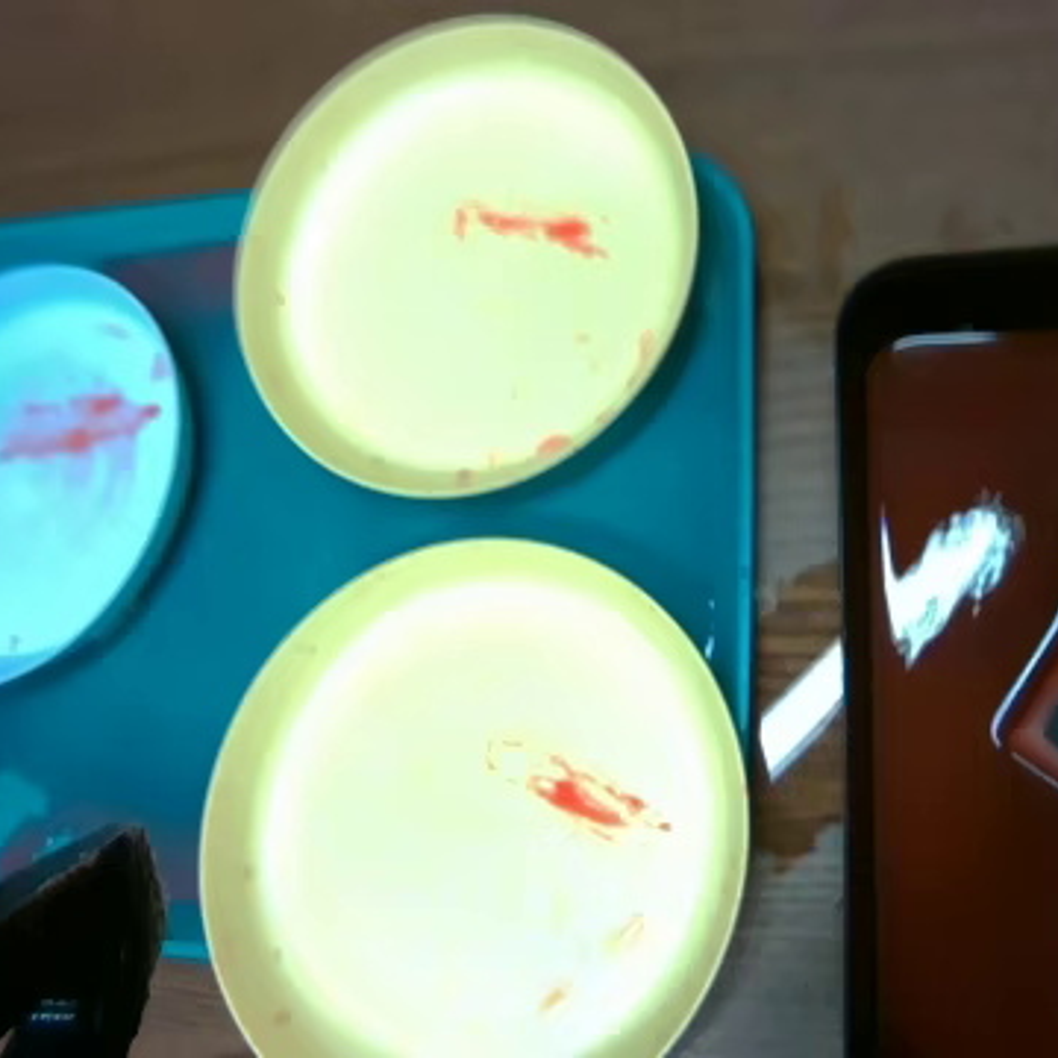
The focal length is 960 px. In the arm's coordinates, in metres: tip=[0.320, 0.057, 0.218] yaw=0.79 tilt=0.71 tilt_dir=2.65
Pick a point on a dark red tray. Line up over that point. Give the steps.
Dark red tray: pixel (915, 883)
Going straight down, the gripper lands at: (780, 801)
Gap right in the picture ≈ 0.040 m
Gap up in the picture ≈ -0.024 m
Picture right, in the arm's axes = (cos(yaw), sin(yaw)) = (cos(0.79), sin(0.79)) = (0.704, 0.710)
Picture up, in the arm's axes = (-sin(yaw), cos(yaw)) = (-0.710, 0.704)
Move = gap right × picture right + gap up × picture up = 0.040 × (0.704, 0.710) + (-0.024) × (-0.710, 0.704) = (0.045, 0.012) m
Goal = tip + move = (0.320, 0.057) + (0.045, 0.012) = (0.365, 0.069) m
Distance to move = √(0.045² + 0.012²) = 0.047 m
Lined up before the move (within 0.02 m)? 0.047 ≥ 0.02, so no
